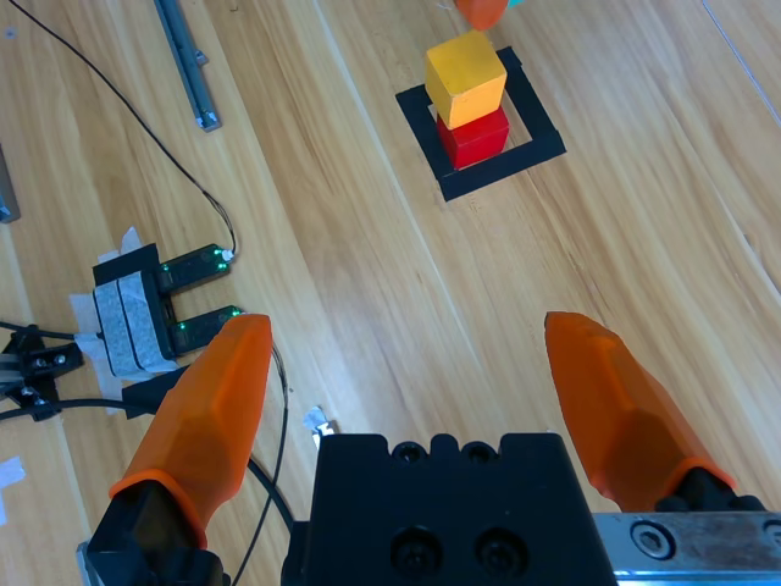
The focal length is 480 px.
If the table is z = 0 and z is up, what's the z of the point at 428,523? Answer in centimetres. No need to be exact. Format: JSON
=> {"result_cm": 28}
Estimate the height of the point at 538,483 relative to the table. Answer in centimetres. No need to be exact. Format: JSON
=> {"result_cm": 28}
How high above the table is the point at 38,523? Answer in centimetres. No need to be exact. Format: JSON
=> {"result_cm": 0}
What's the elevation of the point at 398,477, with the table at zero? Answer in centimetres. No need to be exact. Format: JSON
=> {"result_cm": 28}
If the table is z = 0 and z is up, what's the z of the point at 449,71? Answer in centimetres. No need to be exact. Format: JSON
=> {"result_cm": 8}
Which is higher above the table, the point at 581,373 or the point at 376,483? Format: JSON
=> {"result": "point at 376,483"}
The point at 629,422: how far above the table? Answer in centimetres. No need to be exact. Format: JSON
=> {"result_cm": 25}
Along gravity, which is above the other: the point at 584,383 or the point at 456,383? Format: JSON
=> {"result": "point at 584,383"}
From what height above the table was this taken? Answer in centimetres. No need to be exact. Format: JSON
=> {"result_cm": 36}
